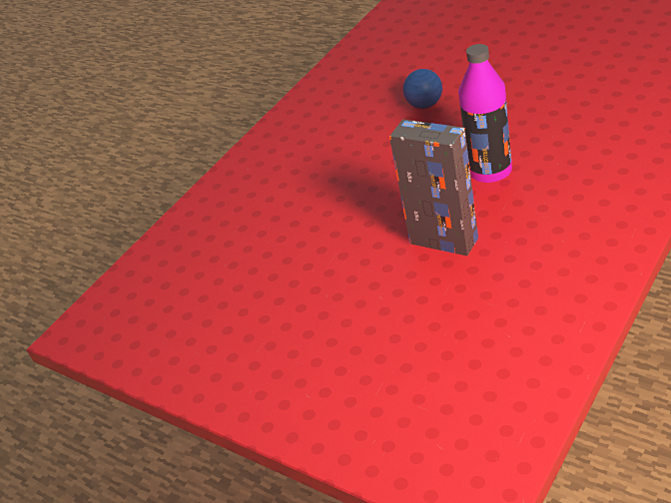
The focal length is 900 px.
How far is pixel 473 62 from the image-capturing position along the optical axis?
4.109 feet

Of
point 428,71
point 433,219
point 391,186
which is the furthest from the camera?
point 428,71

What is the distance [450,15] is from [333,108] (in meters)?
0.350

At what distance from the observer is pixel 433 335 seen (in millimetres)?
1158

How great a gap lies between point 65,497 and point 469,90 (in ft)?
4.166

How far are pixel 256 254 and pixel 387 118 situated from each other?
37.3 centimetres

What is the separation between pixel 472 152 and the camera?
4.399ft

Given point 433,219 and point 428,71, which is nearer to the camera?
point 433,219

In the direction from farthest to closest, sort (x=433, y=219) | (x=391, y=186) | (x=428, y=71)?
(x=428, y=71)
(x=391, y=186)
(x=433, y=219)

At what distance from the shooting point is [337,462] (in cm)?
104.0

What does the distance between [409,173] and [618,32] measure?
2.076 ft

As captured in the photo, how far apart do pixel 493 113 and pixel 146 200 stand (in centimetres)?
163.3

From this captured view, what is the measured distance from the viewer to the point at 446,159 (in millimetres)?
1151

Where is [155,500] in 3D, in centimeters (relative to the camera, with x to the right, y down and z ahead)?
(-37.9, 52.5, 188.0)

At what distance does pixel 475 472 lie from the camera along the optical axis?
3.268 ft

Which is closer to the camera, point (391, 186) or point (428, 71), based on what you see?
point (391, 186)

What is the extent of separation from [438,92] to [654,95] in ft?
1.111

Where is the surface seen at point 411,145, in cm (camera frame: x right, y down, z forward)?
(9.8, -13.7, 116.5)

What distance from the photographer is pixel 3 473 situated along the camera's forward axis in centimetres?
201.5

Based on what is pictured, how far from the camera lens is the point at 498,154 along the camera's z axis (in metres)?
1.334

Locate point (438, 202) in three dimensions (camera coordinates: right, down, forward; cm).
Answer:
(13.8, -6.6, 121.0)

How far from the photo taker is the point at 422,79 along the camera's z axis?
4.930 feet
